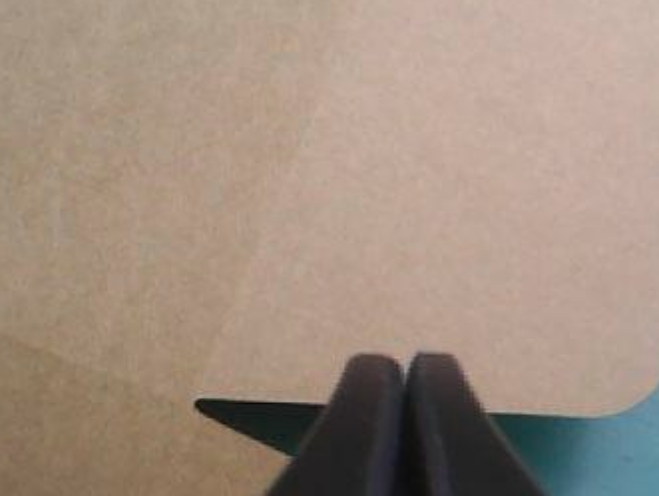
Estimate how far from the lens the spot at pixel (x=289, y=353) is. Measure in centimetres. 23.1 centimeters.
What's the z-distance of the spot at pixel (x=562, y=423) from the camera? Measure in centimetres. 26.7 centimeters.
What's the depth of the spot at pixel (x=32, y=357) in this frame? Measure in centimetres. 23.4 centimeters.
Estimate depth: the spot at pixel (x=219, y=36). Measure in centimetres. 24.8 centimeters.
Estimate how far the spot at pixel (x=32, y=357) lies from the spot at pixel (x=582, y=174) in the physical scene. Measure in centimetres. 13.6 centimeters.
What is the depth value of the spot at pixel (x=582, y=174)? Measure in centimetres. 23.6 centimeters.
Give the depth of the spot at pixel (x=375, y=222) relative to the camera. Measure in centimetres. 23.6 centimeters.
